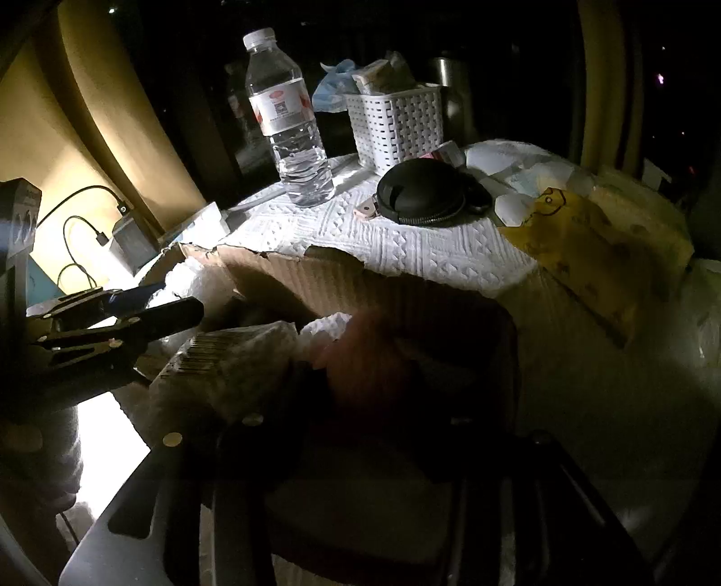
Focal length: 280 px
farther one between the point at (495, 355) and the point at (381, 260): point at (381, 260)
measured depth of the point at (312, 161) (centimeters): 28.8
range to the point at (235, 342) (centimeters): 13.3
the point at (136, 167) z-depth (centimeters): 23.2
